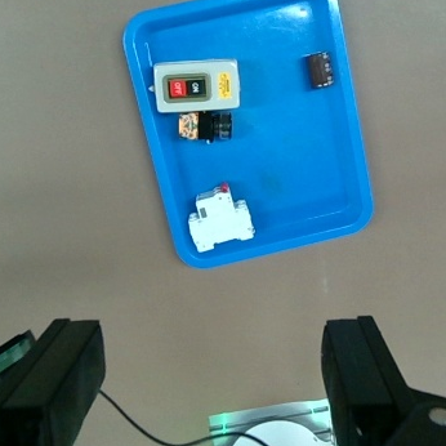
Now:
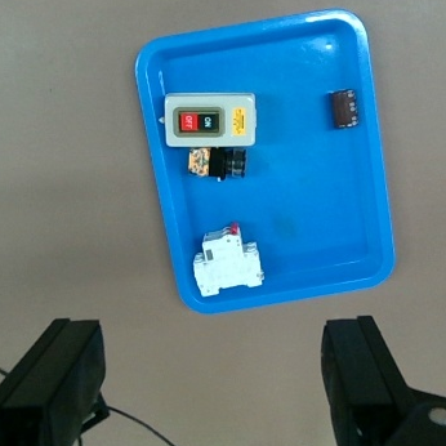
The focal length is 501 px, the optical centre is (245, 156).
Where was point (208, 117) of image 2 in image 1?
[195, 83]
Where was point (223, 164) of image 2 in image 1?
[211, 127]
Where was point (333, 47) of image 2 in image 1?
[306, 13]
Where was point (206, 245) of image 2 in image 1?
[200, 204]
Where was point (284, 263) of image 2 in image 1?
[272, 217]
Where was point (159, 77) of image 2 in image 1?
[146, 49]
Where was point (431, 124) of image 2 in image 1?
[399, 81]
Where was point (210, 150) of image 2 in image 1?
[198, 114]
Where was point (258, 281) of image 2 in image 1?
[250, 234]
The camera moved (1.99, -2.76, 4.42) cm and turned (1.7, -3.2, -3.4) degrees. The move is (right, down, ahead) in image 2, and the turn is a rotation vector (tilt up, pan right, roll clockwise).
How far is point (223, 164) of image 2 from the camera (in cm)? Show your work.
Match in image 1: (211, 127)
Lens distortion: small
With the camera's turn undone = (211, 127) rotated by (-1.7, 3.2, 3.4) degrees = (240, 141)
Shift in y = 141 - 164 = -23 px
Pixels from centre = 141 - 156 = -15 px
Depth = (focal length × move down - pixels from centre × move ahead) / shift = (501 × (-2.76) - (-15) × 4.42) / (-23) = (-1382.76 - (-66.3)) / (-23) = -1316.46 / (-23) = 57.2 cm
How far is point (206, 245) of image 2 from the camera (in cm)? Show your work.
Match in image 1: (200, 204)
Lens distortion: small
With the camera's turn undone = (200, 204) rotated by (-1.7, 3.2, 3.4) degrees = (225, 217)
Shift in y = 217 - 245 = -28 px
Pixels from centre = 217 - 156 = 61 px
Depth = (focal length × move down - pixels from centre × move ahead) / shift = (501 × (-2.76) - 61 × 4.42) / (-28) = (-1382.76 - 269.62) / (-28) = -1652.38 / (-28) = 59.0 cm
